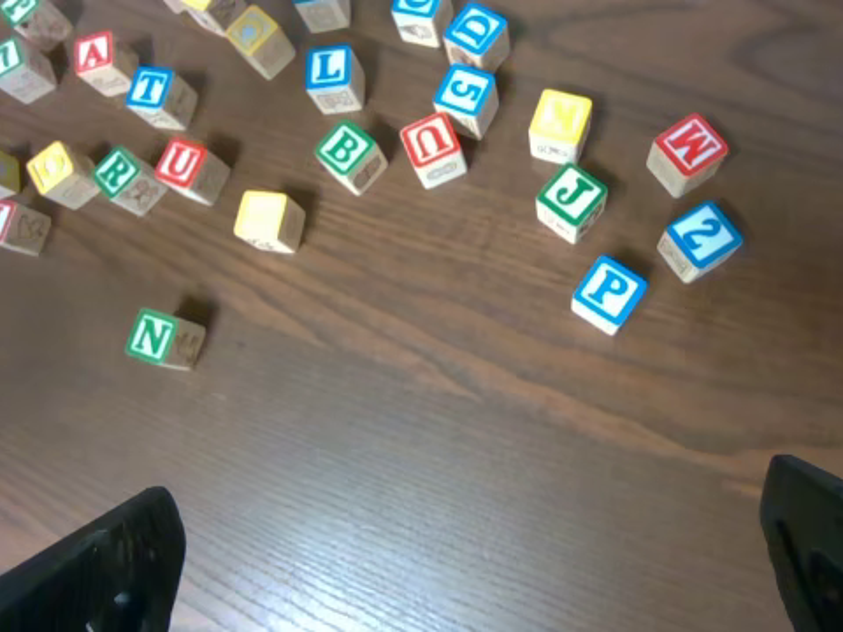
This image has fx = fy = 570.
the yellow-faced cube at column 562, row 114 left or right of hand = right
wrist-cam vertical offset from the gripper axis to the yellow-faced cube at column 562, row 114 (cm; count down as positive) = -3.8
jaw tips to the yellow-faced cube at column 562, row 114 forward along the gripper's pointing direction (cm) = 28.0
